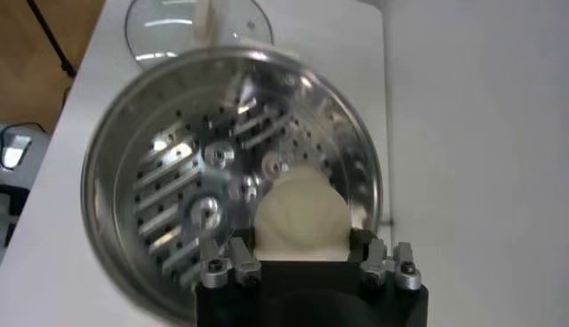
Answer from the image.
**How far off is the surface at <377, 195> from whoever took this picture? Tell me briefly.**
Relative to the camera, the surface at <377, 195> sits at a depth of 12.4 inches.

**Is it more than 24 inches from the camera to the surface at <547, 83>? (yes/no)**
No

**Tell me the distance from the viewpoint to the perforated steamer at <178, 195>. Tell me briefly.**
The estimated depth of the perforated steamer at <178, 195> from the camera is 13.3 inches.

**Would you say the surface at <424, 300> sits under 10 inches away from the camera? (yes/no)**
Yes

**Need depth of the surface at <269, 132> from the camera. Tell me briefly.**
Measured from the camera, the surface at <269, 132> is 15.2 inches away.

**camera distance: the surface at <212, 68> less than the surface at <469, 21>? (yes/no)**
Yes

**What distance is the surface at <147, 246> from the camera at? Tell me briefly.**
The depth of the surface at <147, 246> is 12.3 inches.

